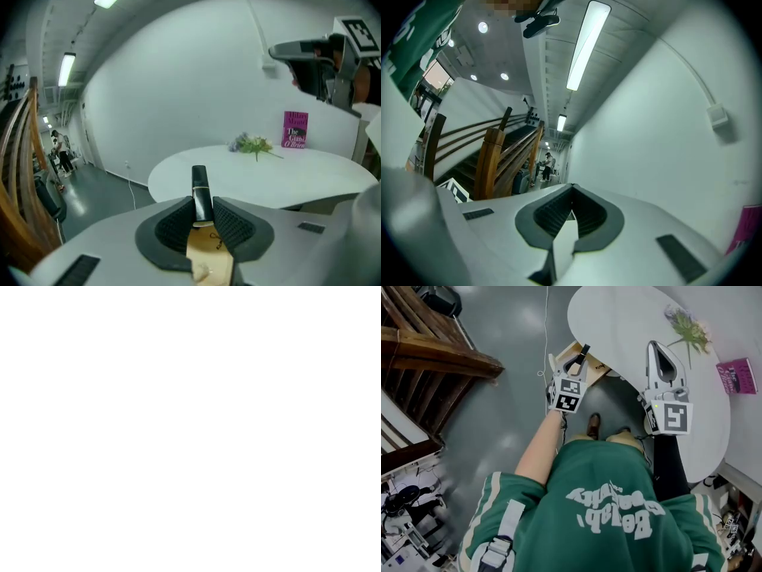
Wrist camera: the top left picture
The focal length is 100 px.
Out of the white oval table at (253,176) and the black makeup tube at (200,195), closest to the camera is the black makeup tube.
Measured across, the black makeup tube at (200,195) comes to 2.0 cm.
